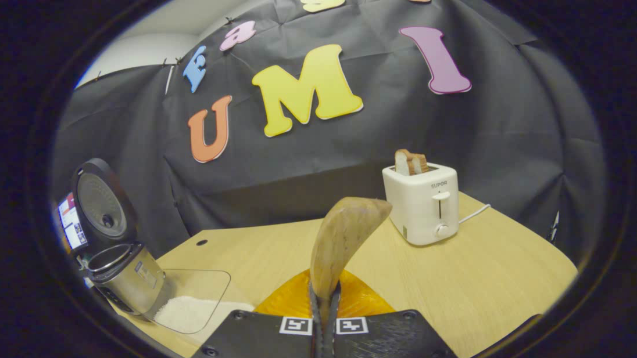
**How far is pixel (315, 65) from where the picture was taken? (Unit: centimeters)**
52.8 cm.

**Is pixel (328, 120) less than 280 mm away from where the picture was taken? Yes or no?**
No.

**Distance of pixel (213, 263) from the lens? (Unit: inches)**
17.5 in.

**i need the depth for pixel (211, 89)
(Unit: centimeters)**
73.4 cm.

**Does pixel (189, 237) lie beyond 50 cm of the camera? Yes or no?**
Yes.

